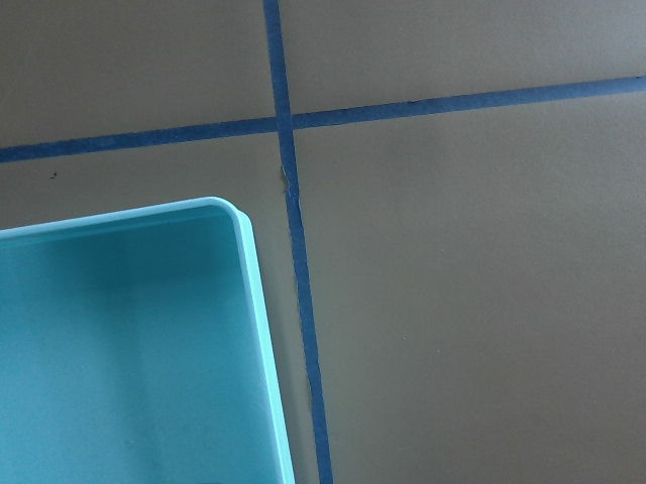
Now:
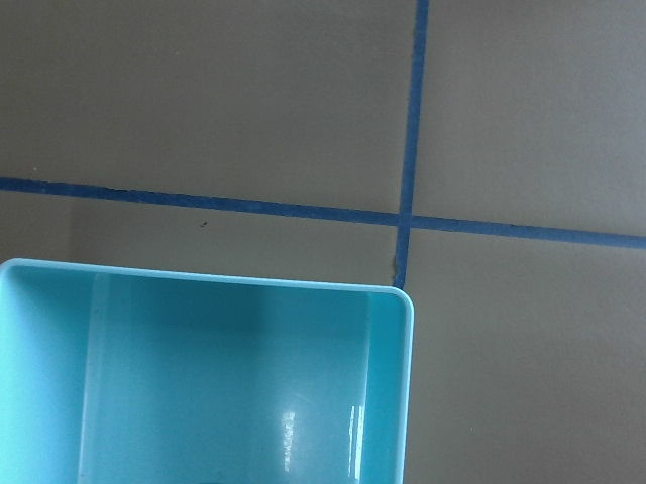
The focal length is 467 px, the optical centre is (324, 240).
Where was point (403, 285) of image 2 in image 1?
[297, 198]
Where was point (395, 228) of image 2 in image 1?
[275, 134]
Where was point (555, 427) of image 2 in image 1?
[498, 318]
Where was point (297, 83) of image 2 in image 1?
out of view
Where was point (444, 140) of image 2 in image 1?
[311, 16]
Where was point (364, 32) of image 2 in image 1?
out of view
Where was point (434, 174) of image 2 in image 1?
[308, 60]
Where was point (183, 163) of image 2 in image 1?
[11, 109]
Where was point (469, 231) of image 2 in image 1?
[362, 119]
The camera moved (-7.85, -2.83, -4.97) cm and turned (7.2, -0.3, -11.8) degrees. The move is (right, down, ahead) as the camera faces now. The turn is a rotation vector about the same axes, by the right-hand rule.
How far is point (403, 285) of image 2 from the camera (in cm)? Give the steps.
In image 1: (297, 198)
Lens distortion: small
With the camera's turn undone = (297, 198) rotated by (-7.2, 0.3, 11.8) degrees = (303, 252)
Shift in x = 303 - 403 = -100 px
Pixels from centre = 303 - 324 = -21 px
Depth = (focal length × move right - pixels from centre × move ahead) / shift = (467 × (-7.85) - (-21) × (-4.97)) / (-100) = (-3665.95 - 104.37) / (-100) = -3770.32 / (-100) = 37.7 cm
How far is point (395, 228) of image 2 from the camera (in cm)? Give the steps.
In image 1: (275, 134)
Lens distortion: small
With the camera's turn undone = (275, 134) rotated by (-7.2, 0.3, 11.8) degrees = (295, 187)
Shift in x = 295 - 395 = -100 px
Pixels from centre = 295 - 324 = -29 px
Depth = (focal length × move right - pixels from centre × move ahead) / shift = (467 × (-7.85) - (-29) × (-4.97)) / (-100) = (-3665.95 - 144.13) / (-100) = -3810.08 / (-100) = 38.1 cm
